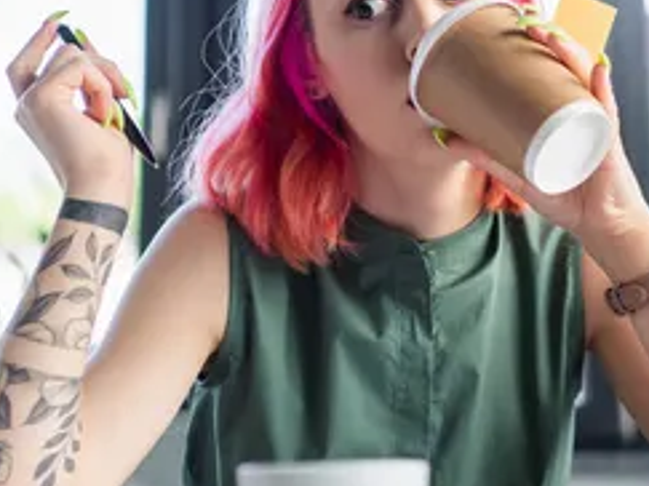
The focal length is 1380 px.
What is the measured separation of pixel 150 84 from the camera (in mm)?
2814

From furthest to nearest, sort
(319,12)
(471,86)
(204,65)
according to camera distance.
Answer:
(204,65) > (319,12) > (471,86)

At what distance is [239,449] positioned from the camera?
133 cm

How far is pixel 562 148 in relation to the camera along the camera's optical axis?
3.18 feet

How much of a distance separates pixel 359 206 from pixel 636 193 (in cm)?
34

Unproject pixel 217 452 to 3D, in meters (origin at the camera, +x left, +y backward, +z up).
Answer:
(0.10, -1.36, -0.20)

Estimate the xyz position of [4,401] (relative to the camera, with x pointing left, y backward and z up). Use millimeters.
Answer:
(222, -1006, -110)

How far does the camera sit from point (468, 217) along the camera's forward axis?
140 centimetres

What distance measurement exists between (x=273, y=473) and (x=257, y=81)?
2.68 ft

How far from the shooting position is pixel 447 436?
4.33ft

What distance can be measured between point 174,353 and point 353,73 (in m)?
0.30

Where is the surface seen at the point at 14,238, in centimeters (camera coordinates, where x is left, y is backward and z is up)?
(58, -271, 1)

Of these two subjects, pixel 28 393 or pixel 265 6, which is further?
pixel 265 6

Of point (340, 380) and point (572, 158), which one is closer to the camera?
point (572, 158)

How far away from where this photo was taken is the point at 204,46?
2.81 meters

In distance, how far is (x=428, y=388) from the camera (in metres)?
1.33

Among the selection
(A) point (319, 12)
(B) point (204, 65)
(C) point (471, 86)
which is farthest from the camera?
(B) point (204, 65)

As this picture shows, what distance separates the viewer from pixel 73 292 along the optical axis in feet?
3.48

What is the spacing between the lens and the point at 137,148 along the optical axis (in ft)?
3.76

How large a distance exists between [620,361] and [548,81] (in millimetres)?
520

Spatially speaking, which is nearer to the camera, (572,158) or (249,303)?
(572,158)

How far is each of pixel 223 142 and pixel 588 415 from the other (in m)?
1.47

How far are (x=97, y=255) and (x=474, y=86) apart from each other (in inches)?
13.4
